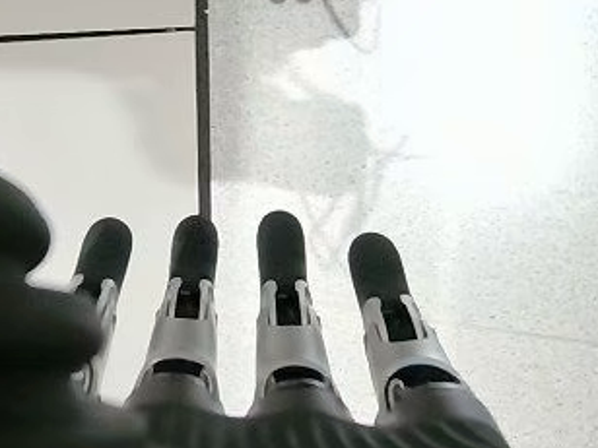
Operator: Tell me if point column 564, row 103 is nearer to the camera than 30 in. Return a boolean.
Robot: True
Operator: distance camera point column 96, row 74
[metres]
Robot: 0.390 m.
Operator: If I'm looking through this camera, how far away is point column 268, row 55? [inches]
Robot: 24.7 in.
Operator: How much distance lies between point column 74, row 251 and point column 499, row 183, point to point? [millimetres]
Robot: 419 mm.
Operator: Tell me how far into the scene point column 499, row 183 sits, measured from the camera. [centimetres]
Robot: 63.4 cm.
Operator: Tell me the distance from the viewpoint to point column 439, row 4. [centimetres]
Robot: 58.4 cm.
